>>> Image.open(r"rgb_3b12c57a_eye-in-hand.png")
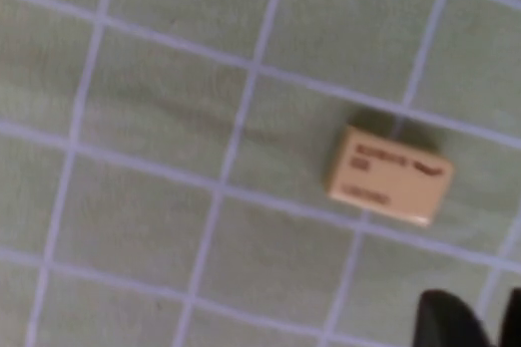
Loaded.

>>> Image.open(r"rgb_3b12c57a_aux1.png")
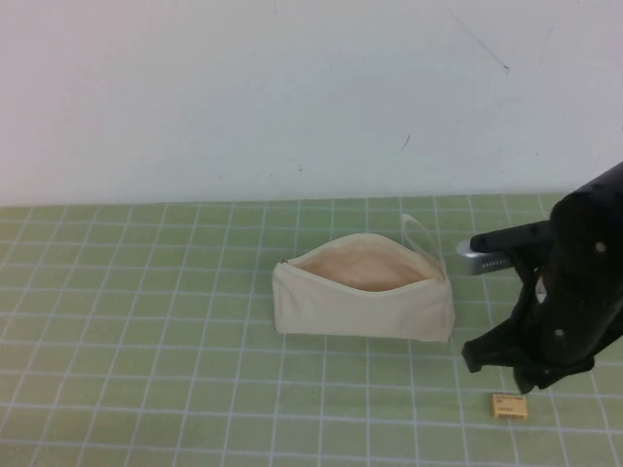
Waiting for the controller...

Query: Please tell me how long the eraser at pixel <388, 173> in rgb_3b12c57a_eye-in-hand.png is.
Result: 1.4 inches.
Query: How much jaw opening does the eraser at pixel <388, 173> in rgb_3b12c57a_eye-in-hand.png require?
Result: 0.9 inches.
